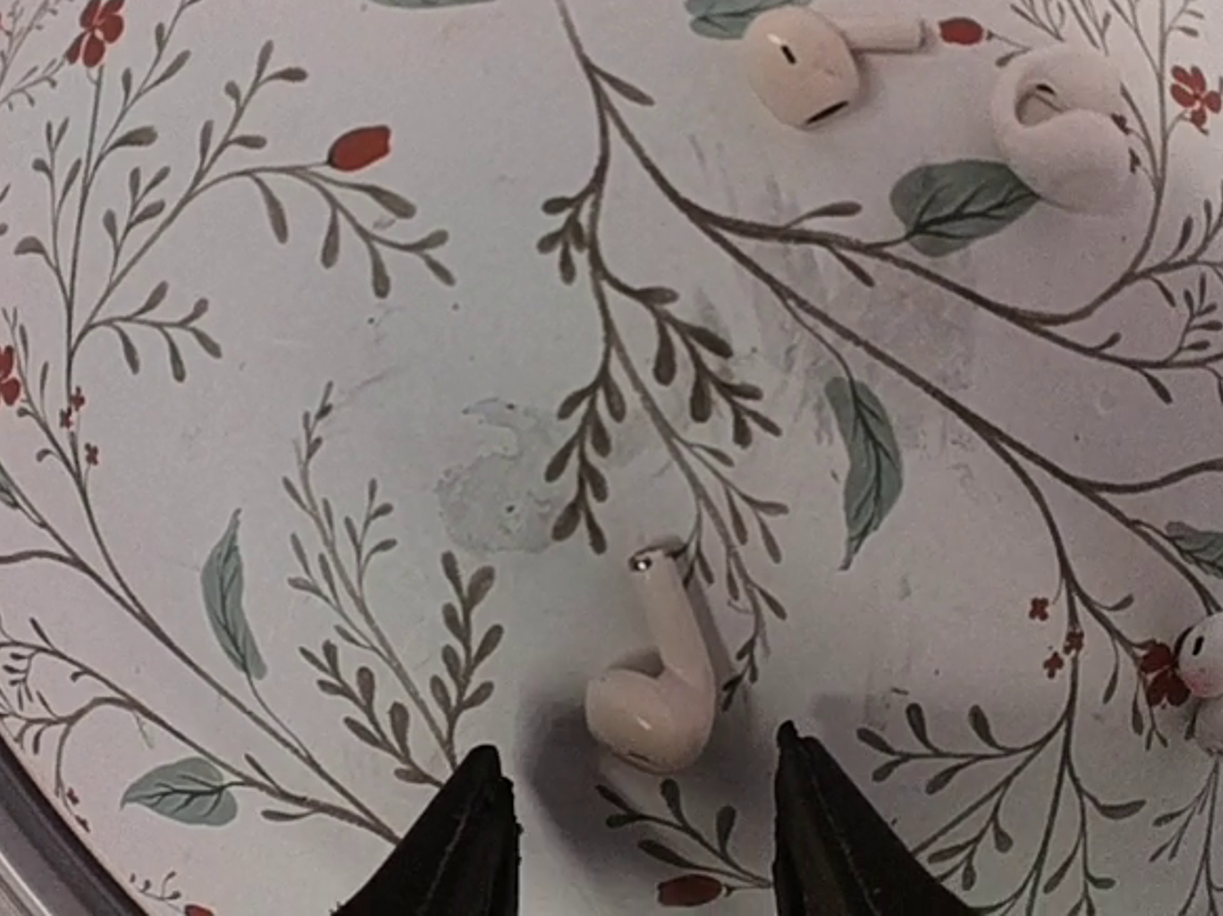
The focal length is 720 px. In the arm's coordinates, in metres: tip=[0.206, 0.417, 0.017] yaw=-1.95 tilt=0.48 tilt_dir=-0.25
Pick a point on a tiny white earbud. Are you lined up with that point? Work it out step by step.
Tiny white earbud: pixel (653, 721)
Where the gripper would land: (645, 761)
Error right in the picture: about 0.001 m
Error up in the picture: about 0.007 m
Picture right, in the arm's axes = (cos(yaw), sin(yaw)) = (cos(-1.95), sin(-1.95)) = (-0.370, -0.929)
Picture up, in the arm's axes = (-sin(yaw), cos(yaw)) = (0.929, -0.370)
Move = error right * picture right + error up * picture up = 0.001 * (-0.370, -0.929) + 0.007 * (0.929, -0.370) = (0.006, -0.004) m
New position = tip + move = (0.206, 0.417) + (0.006, -0.004) = (0.212, 0.413) m
Length of the move = sqrt(0.006^2 + (-0.004)^2) = 0.007 m
Lined up (within 0.02 m)? 0.007 < 0.02, so yes
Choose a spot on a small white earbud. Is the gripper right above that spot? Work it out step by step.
Small white earbud: pixel (803, 72)
Where the gripper would land: (645, 761)
Error right in the picture: about 0.025 m
Error up in the picture: about 0.097 m
Picture right, in the arm's axes = (cos(yaw), sin(yaw)) = (cos(-1.95), sin(-1.95)) = (-0.370, -0.929)
Picture up, in the arm's axes = (-sin(yaw), cos(yaw)) = (0.929, -0.370)
Move = error right * picture right + error up * picture up = 0.025 * (-0.370, -0.929) + 0.097 * (0.929, -0.370) = (0.081, -0.059) m
New position = tip + move = (0.206, 0.417) + (0.081, -0.059) = (0.287, 0.358) m
Length of the move = sqrt(0.081^2 + (-0.059)^2) = 0.100 m
Lined up (within 0.02 m)? 0.100 >= 0.02, so no
